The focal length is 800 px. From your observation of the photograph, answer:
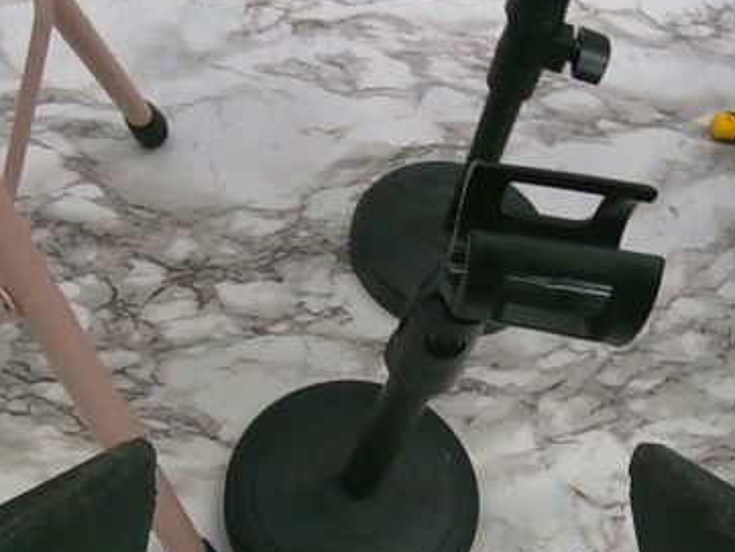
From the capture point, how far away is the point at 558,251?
18.3 centimetres

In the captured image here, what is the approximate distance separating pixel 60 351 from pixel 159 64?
0.31m

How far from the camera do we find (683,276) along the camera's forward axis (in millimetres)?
462

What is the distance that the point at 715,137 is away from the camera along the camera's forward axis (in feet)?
1.76

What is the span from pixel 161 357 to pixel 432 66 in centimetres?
27.4

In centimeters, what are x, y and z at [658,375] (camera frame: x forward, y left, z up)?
(41.6, -15.7, -5.3)

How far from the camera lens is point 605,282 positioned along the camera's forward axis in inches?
7.15

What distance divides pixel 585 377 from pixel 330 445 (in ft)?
0.48

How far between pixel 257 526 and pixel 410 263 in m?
0.16

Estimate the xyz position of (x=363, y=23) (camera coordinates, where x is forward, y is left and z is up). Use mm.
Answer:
(556, 2, 168)

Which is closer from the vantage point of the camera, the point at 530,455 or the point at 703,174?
the point at 530,455

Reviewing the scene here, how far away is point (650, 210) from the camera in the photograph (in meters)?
0.49

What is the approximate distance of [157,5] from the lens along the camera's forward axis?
53.4 cm

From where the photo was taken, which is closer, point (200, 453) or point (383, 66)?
point (200, 453)

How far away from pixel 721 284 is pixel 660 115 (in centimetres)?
14.3

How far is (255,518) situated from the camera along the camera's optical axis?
12.75 inches

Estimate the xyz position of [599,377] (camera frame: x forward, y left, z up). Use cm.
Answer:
(41.0, -12.2, -5.3)

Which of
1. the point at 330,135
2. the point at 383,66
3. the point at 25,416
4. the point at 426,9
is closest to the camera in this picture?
the point at 25,416

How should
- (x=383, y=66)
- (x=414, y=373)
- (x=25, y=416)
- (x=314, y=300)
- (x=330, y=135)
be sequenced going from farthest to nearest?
(x=383, y=66) → (x=330, y=135) → (x=314, y=300) → (x=25, y=416) → (x=414, y=373)

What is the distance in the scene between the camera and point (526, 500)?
1.193ft

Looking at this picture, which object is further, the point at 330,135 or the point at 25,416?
the point at 330,135

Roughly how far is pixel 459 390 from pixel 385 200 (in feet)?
0.37

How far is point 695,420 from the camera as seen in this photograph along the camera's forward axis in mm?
403
